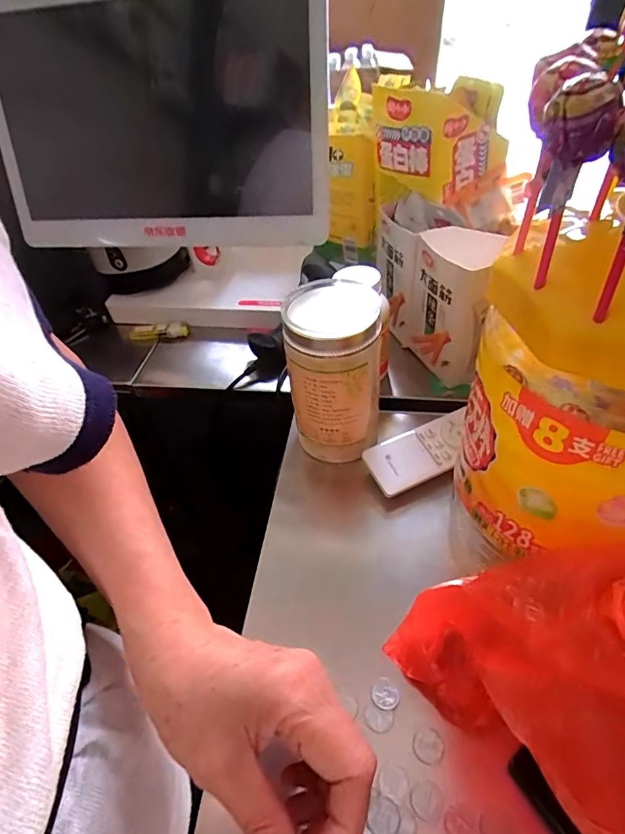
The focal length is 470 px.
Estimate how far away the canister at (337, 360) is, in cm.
40.0
